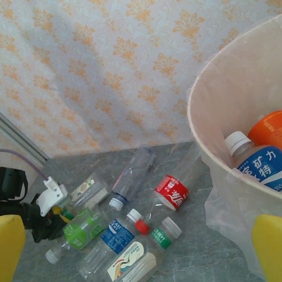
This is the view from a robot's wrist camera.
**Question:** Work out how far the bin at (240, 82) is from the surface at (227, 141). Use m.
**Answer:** 0.079

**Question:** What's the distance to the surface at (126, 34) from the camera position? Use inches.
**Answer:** 18.4

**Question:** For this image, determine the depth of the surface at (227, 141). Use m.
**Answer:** 0.299

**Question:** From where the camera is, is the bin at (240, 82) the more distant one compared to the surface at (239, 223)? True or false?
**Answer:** True.

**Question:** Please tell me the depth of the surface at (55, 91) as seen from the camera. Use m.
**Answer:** 0.650

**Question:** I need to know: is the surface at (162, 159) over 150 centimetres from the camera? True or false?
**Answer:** False.

